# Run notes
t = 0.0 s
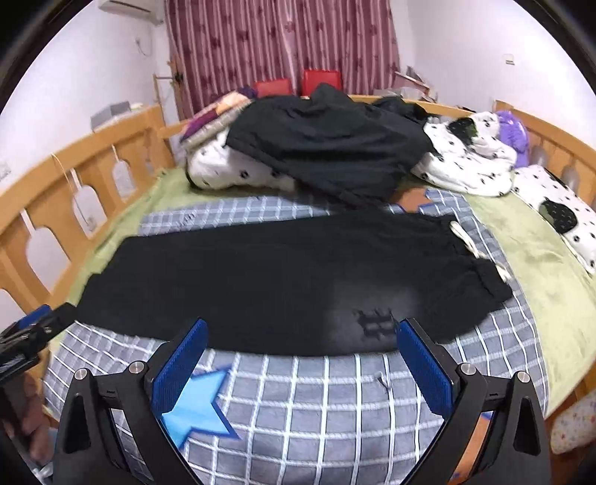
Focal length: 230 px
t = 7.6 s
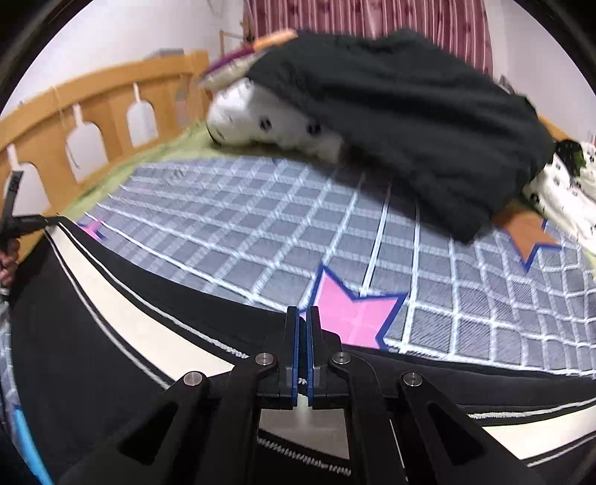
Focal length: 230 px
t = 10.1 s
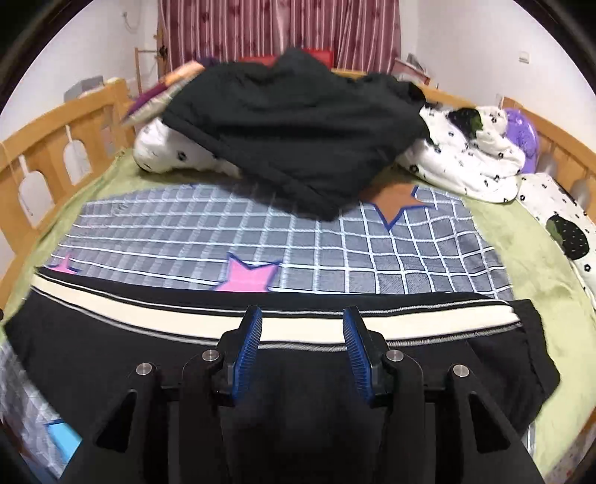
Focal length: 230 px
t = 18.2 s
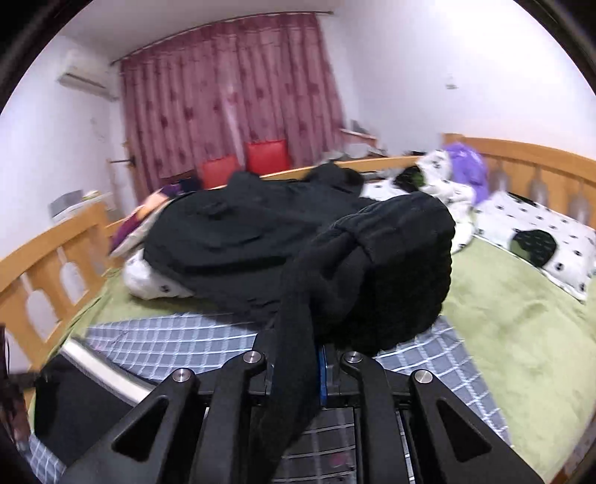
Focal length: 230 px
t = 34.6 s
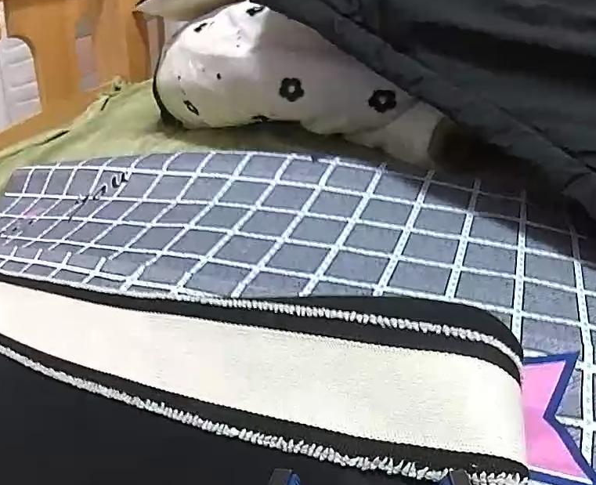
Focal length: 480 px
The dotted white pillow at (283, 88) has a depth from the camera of 49.7 centimetres.
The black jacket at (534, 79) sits 33.1 centimetres from the camera.
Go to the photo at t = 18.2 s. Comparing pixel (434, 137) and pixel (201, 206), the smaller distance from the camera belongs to pixel (201, 206).
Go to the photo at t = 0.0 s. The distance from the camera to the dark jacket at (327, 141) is 52.9 centimetres.
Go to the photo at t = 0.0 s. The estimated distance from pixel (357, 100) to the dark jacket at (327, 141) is 57.8 centimetres.
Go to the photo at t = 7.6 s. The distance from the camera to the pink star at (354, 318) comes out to 17.0 centimetres.
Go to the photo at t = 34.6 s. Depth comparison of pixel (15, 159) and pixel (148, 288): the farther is pixel (15, 159).
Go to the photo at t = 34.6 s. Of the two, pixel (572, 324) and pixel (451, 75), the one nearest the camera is pixel (572, 324).
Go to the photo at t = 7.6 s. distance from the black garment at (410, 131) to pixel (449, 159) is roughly 5.9 centimetres
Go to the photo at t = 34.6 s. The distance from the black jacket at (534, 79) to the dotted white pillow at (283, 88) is 25.5 centimetres.
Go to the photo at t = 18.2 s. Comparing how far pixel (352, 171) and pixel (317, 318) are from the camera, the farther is pixel (352, 171).
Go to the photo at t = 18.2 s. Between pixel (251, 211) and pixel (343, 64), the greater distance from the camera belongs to pixel (343, 64).
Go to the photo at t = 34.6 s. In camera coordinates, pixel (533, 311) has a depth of 26.5 centimetres.
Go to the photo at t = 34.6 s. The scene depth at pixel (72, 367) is 17.9 centimetres.
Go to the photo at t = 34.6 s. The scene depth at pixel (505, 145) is 32.6 centimetres.
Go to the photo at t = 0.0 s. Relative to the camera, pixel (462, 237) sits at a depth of 39.7 centimetres.
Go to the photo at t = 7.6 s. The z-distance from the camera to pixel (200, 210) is 30.1 centimetres.
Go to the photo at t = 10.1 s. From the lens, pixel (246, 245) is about 35.2 centimetres away.
